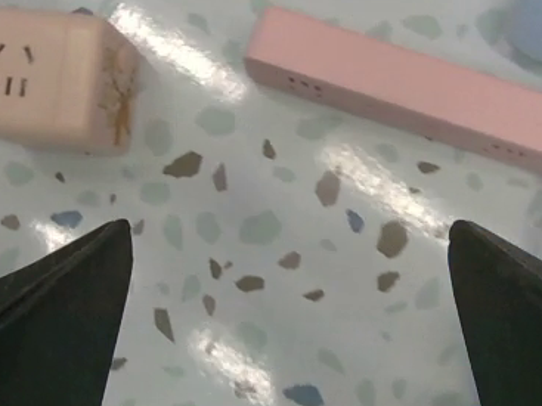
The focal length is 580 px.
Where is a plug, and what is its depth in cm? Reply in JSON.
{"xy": [47, 77], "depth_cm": 24.1}
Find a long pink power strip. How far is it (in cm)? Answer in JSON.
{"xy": [460, 98], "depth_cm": 25.1}
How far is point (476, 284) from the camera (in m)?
0.127
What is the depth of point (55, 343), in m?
0.102
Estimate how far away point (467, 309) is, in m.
0.134
